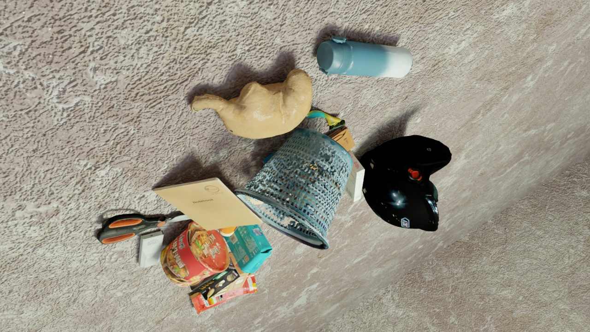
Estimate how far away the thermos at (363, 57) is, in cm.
81.8
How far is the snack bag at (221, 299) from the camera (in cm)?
135.2
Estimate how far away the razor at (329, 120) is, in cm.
92.5
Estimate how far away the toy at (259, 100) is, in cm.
76.2
